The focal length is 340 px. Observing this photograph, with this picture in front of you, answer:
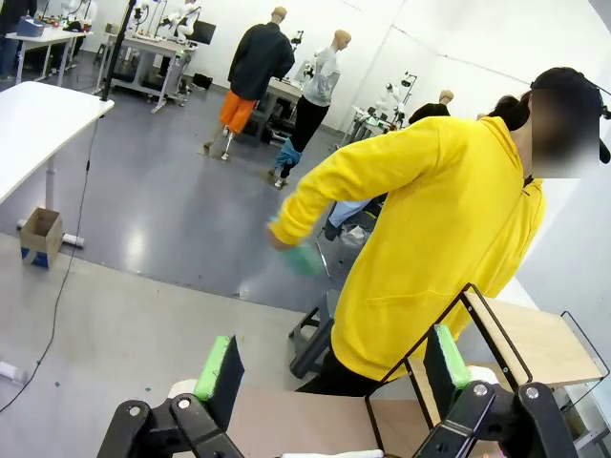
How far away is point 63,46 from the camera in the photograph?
3.505 m

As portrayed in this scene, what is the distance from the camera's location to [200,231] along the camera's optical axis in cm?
244.8

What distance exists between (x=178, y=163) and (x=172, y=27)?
8.264 ft

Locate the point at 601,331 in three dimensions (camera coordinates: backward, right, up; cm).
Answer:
(-255.3, 294.1, -86.4)

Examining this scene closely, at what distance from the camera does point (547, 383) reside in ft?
1.391

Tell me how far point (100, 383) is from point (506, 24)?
519.5 cm

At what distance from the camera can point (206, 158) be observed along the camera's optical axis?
3462 mm

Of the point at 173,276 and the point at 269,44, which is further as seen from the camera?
the point at 269,44

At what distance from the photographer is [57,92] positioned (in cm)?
128.2

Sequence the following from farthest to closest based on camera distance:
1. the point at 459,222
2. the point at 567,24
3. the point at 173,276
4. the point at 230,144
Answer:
the point at 230,144 > the point at 567,24 > the point at 173,276 > the point at 459,222

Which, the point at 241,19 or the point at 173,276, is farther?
the point at 241,19

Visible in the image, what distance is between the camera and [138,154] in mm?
2952

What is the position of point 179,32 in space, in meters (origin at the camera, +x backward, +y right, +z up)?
(-4.004, -1.905, 3.045)

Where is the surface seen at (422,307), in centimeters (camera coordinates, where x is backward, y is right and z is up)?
(-74.1, 24.6, -13.7)

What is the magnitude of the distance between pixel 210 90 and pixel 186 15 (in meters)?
2.044

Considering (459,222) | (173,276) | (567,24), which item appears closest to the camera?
(459,222)

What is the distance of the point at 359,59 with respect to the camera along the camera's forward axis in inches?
204.68

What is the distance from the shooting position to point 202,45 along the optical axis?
16.802ft

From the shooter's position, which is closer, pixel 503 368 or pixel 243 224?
pixel 503 368

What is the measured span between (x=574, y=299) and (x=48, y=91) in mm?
3951

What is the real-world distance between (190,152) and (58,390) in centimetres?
286.3

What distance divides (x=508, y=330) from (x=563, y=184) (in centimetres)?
180.4

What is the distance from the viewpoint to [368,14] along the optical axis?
15.635ft
